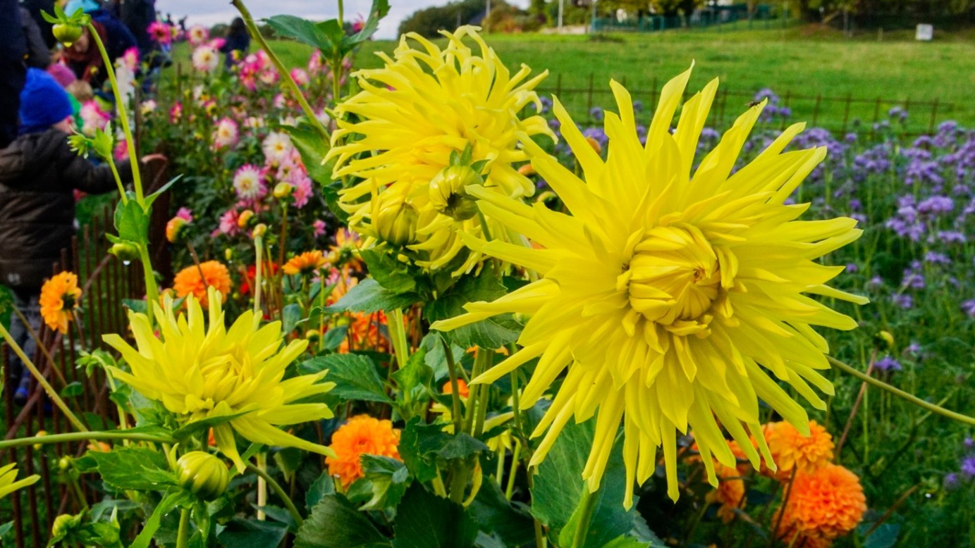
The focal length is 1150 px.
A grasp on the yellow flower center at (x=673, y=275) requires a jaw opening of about 44 millimetres.
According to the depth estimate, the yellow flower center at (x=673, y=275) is 464 millimetres from the camera.
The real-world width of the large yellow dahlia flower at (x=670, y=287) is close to 180 millimetres.
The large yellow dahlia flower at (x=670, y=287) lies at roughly 468 millimetres from the camera.
